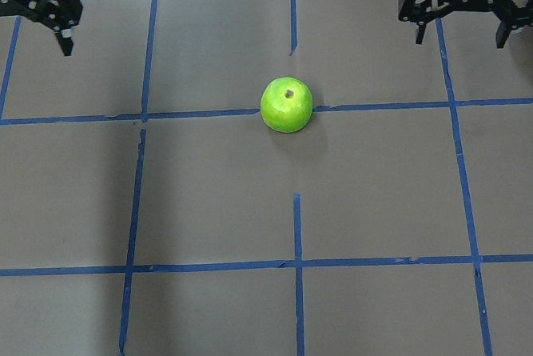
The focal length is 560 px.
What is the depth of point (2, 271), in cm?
80.3
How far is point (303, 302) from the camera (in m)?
0.766
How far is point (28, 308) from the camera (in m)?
0.778
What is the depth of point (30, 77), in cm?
93.9
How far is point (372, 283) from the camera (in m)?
0.770
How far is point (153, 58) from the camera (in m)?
0.939
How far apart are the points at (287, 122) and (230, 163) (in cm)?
11.1
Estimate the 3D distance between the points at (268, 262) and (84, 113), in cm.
38.5
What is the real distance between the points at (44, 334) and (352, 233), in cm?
44.8
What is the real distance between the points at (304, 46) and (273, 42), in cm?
5.2
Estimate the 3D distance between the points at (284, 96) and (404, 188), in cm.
22.3
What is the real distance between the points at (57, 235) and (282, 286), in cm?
34.0
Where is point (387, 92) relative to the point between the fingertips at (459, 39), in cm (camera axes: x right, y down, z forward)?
-4.0, 5.1, 22.9
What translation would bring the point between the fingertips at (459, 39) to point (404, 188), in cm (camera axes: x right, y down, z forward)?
-2.7, 19.6, 16.9
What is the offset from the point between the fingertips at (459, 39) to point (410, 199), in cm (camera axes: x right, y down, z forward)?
-2.1, 21.1, 15.7
